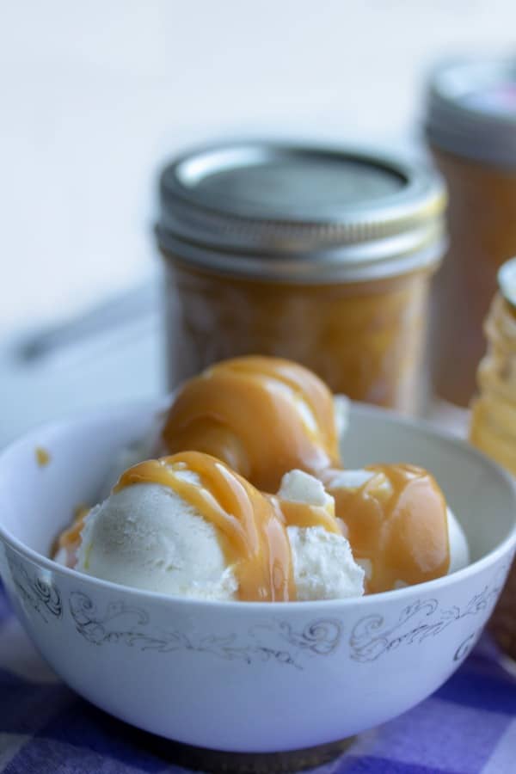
The depth at the silver metal jar lid at 301,211 is 17.3 inches.
Seen from the camera, the vanilla ice cream scoop at 218,535 lies at a depth of 13.4 inches.
Measured from the camera, the glass mason jar at 301,264 is 17.3 inches away.
In terms of distance to the camera, between the spot at 326,192 and the spot at 309,628 the larger belongs to the spot at 326,192.
When the spot at 489,396 and the spot at 404,643 are compared by distance to the camera, the closer is the spot at 404,643.
The direct distance between the glass mason jar at 301,264 and the vanilla ice cream scoop at 218,535 works out to 4.6 inches.
